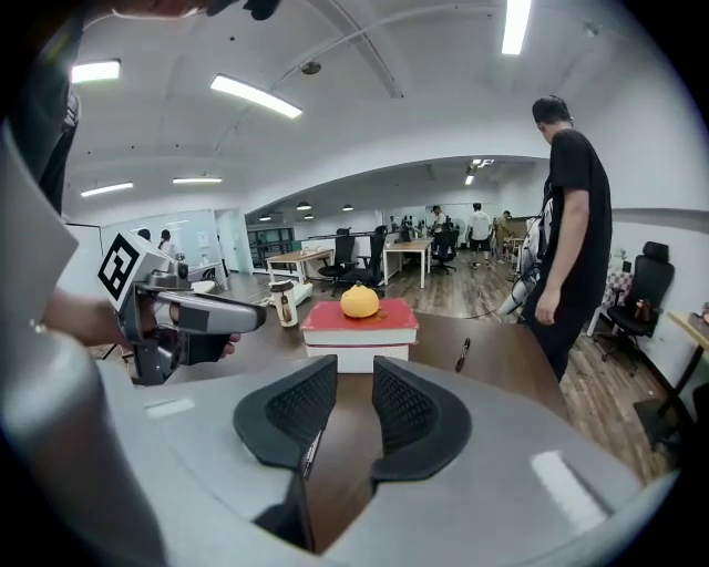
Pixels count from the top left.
the depth at point <222, 281>?
About 4.36 meters.
the depth at point <392, 218>?
About 5.48 meters.
the depth at point <423, 148>?
About 2.15 meters.
the depth at point <310, 183>?
About 3.32 meters.
the depth at point <218, 161>?
About 3.11 meters.
the depth at point <443, 173>?
About 4.80 meters.
Let me know the depth of point <485, 295>.
2.40 meters, roughly.
